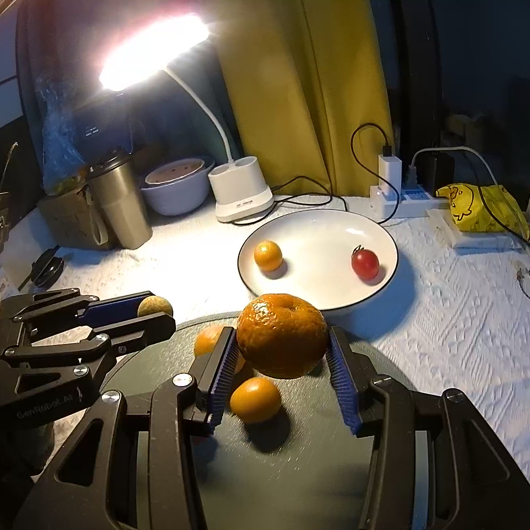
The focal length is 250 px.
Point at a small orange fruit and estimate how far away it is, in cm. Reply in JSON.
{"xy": [268, 256], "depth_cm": 27.8}
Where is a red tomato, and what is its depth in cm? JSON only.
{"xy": [365, 263], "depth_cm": 24.7}
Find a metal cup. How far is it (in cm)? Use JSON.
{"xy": [120, 204], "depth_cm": 32.7}
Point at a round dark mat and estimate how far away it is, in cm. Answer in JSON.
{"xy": [285, 469], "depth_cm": 13.3}
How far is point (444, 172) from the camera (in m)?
0.304
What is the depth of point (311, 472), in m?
0.129
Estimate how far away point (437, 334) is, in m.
0.198
